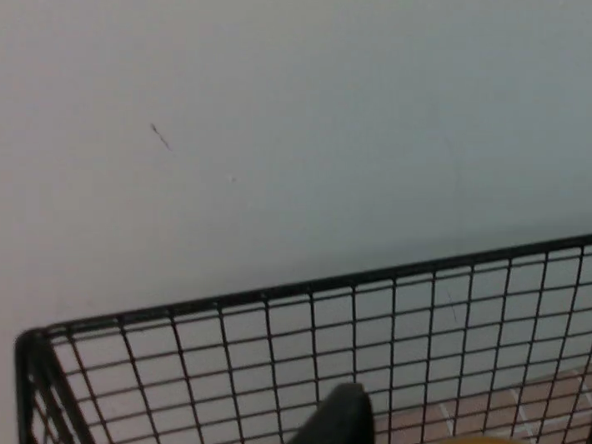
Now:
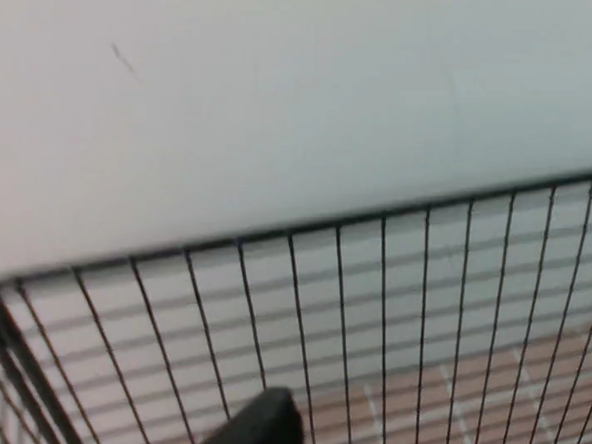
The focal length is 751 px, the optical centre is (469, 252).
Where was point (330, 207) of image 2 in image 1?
[344, 267]
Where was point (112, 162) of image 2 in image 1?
[159, 227]
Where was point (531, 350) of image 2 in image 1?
[528, 390]
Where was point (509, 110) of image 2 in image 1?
[509, 182]
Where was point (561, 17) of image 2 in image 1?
[557, 105]
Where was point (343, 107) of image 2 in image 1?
[363, 179]
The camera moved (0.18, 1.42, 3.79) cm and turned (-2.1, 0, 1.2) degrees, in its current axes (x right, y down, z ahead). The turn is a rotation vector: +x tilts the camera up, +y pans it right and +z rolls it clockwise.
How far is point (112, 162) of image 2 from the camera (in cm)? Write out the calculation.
Match in image 1: (159, 227)
Lens distortion: small
Corrected for the turn = (159, 227) rotated by (2.1, 0, -1.2) degrees = (158, 206)
Disparity in x = 158 - 112 = 46 px
Pixels from centre = 158 - 469 = -311 px
Depth = (focal length × move right - pixels from centre × move ahead) / disparity = (751 × 0.18 - (-311) × 3.79) / 46 = (135.18 - (-1178.69)) / 46 = 1313.87 / 46 = 28.6 cm
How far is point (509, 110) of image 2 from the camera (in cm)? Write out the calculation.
Match in image 1: (509, 182)
Lens distortion: small
Corrected for the turn = (509, 182) rotated by (2.1, 0, -1.2) degrees = (507, 153)
Disparity in y = 153 - 110 = 43 px
Pixels from centre = 153 - 252 = -99 px
Depth = (focal length × move down - pixels from centre × move ahead) / disparity = (751 × 1.42 - (-99) × 3.79) / 43 = (1066.42 - (-375.21)) / 43 = 1441.63 / 43 = 33.5 cm
